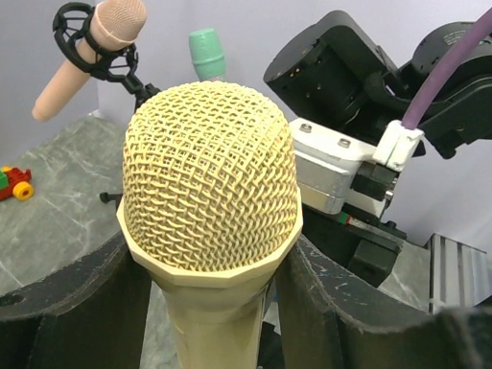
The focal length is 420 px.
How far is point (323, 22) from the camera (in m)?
0.272
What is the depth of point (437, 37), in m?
0.281
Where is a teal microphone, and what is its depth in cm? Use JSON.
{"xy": [205, 42], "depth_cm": 54.3}
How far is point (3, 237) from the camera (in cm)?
57.1
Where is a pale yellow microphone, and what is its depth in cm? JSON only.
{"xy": [210, 208], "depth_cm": 9.0}
